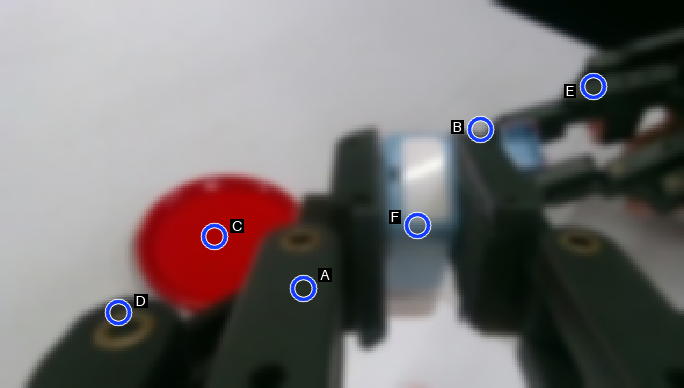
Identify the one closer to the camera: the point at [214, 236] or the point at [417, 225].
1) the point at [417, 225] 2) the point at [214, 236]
1
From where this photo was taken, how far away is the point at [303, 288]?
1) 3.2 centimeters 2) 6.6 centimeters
2
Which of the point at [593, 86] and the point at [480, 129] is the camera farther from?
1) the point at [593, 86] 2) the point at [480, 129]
2
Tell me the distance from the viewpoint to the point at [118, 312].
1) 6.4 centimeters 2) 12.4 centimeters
1
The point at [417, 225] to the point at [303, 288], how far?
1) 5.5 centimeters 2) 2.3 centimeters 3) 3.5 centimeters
3
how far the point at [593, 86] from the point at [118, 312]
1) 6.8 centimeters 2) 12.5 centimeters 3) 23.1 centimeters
3
